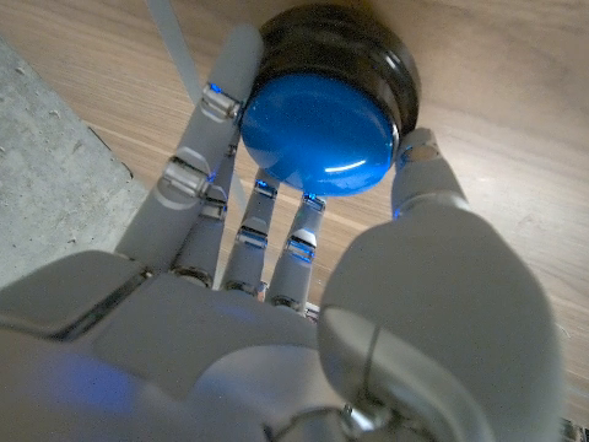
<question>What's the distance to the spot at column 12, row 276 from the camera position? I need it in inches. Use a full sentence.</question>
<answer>Seen from the camera, the spot at column 12, row 276 lies at a depth of 13.0 inches.</answer>
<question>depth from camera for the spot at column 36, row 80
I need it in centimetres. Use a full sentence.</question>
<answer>Seen from the camera, the spot at column 36, row 80 lies at a depth of 29.2 centimetres.</answer>
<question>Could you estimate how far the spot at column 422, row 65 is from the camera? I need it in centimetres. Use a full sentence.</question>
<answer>In camera coordinates, the spot at column 422, row 65 has a depth of 12.9 centimetres.</answer>
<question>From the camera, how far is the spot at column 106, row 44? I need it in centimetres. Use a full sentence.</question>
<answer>The spot at column 106, row 44 has a depth from the camera of 20.7 centimetres.</answer>
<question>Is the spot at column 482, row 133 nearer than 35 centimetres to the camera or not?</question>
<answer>yes</answer>
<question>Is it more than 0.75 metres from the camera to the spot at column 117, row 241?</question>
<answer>no</answer>
